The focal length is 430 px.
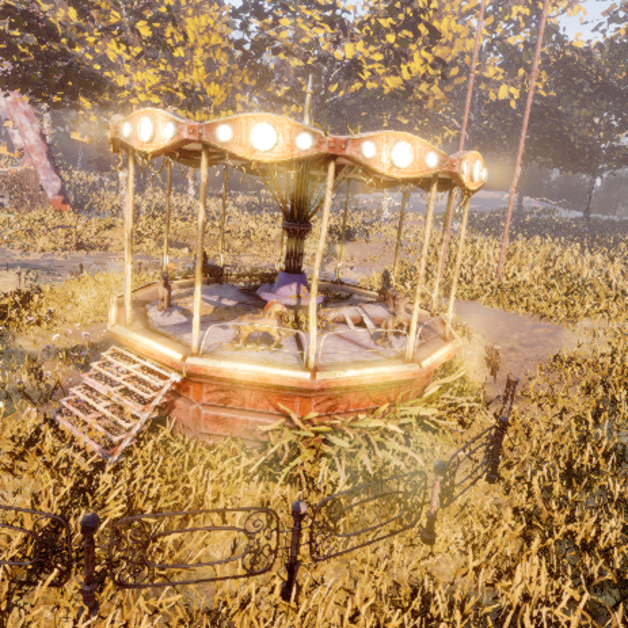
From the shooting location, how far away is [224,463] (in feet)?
24.1

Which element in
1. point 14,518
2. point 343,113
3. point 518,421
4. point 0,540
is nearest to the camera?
point 0,540

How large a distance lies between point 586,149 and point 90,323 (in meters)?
43.4

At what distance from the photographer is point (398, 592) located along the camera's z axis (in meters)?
5.31

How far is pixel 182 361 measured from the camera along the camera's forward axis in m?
7.02

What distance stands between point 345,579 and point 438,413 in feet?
12.0

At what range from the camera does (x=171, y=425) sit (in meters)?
7.94

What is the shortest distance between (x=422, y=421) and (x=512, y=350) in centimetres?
458

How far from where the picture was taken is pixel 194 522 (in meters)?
6.32

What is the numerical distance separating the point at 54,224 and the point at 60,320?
59.1 ft

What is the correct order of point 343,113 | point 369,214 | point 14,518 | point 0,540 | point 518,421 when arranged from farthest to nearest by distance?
point 369,214, point 343,113, point 518,421, point 14,518, point 0,540

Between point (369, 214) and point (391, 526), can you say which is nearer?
point (391, 526)

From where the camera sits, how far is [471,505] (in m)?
6.93

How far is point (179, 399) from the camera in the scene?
7.90 m

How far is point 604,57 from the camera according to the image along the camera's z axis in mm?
39491

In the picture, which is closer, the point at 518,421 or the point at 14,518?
the point at 14,518

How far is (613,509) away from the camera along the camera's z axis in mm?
6167

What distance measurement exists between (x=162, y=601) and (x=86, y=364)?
6629 millimetres

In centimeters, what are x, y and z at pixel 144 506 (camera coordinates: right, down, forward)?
(-225, 252, 614)

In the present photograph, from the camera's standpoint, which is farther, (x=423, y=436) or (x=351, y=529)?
(x=423, y=436)

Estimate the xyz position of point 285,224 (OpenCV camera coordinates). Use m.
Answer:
(-0.64, -2.09, 9.80)

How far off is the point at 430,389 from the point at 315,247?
824 inches

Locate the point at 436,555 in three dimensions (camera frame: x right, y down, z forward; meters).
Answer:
(1.66, 3.21, 6.14)
